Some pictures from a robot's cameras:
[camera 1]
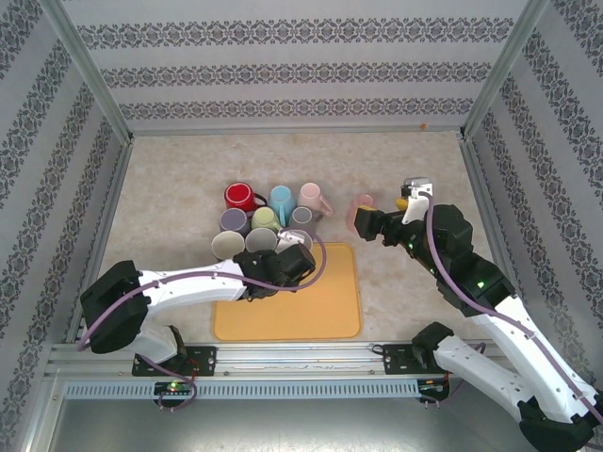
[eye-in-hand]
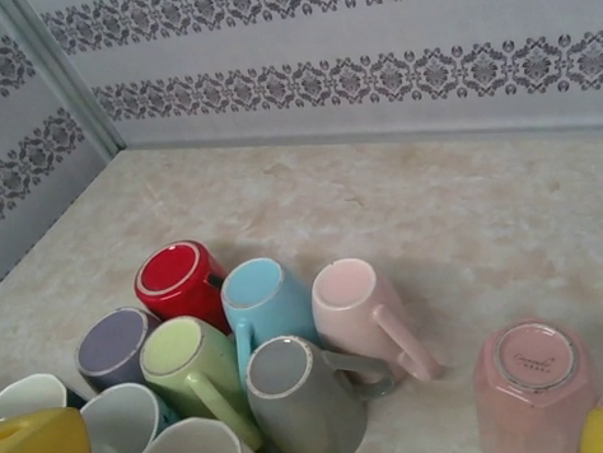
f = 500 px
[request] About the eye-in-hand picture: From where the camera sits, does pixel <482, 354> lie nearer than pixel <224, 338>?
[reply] yes
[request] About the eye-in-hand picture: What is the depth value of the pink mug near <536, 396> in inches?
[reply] 10.8 in
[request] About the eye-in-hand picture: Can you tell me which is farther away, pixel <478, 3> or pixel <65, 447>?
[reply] pixel <478, 3>
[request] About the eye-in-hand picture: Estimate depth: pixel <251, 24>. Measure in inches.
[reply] 27.0 in
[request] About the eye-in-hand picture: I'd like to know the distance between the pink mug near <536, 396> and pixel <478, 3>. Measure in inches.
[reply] 17.5 in
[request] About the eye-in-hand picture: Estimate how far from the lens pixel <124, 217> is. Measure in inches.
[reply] 30.4 in
